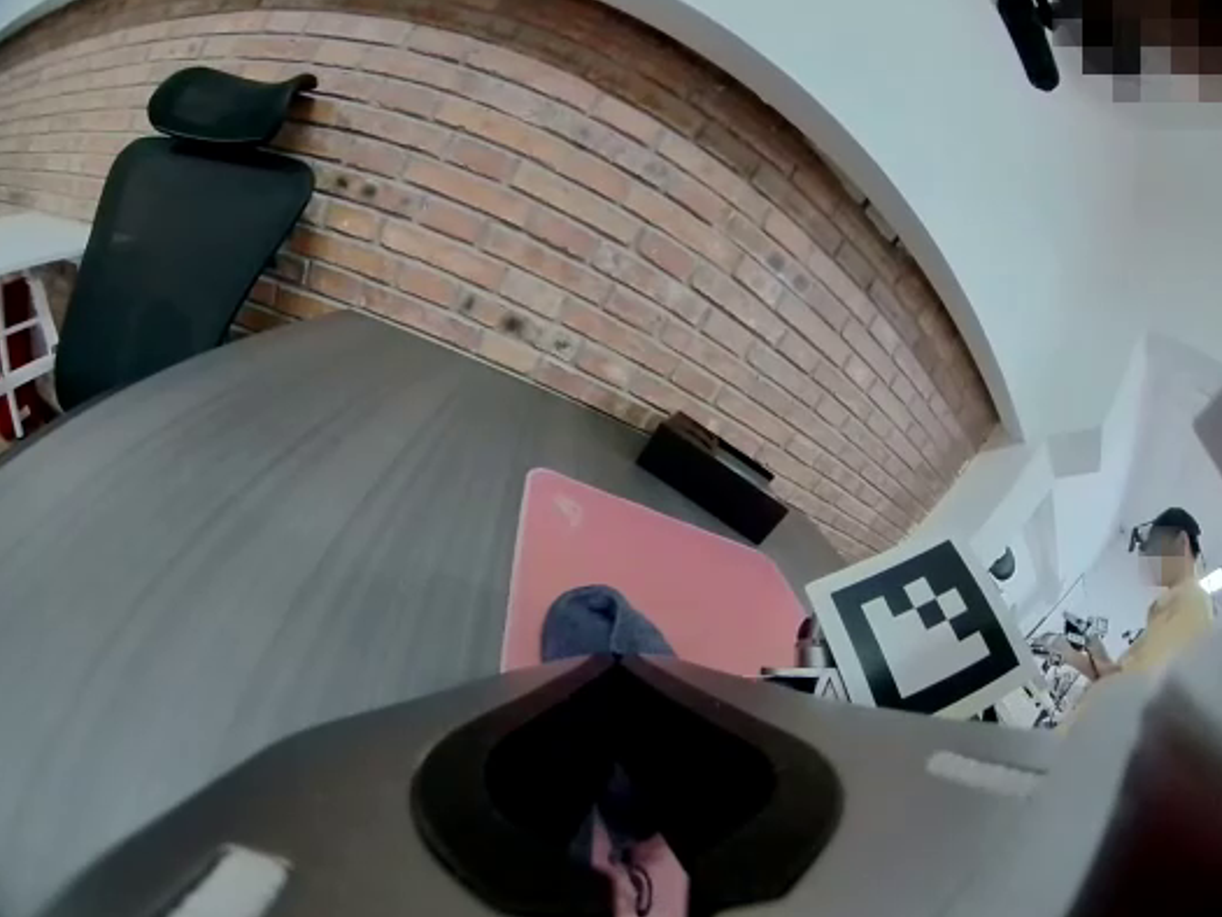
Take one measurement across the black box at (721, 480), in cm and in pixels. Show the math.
True size: about 25.0 cm
Edge pixels: (654, 434), (781, 521)
Size in the image = sqrt((781 - 654)^2 + (521 - 434)^2) = 154 px
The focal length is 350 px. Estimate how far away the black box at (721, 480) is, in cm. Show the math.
Distance = focal length * true size / size in the image = 350 * 25.0 / 154 = 56.8 cm
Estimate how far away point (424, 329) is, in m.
0.569
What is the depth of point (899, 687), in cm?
8.3
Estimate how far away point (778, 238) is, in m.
0.560
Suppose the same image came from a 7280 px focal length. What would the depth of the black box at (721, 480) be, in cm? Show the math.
Distance = focal length * true size / size in the image = 7280 * 25.0 / 154 = 1181.8 cm
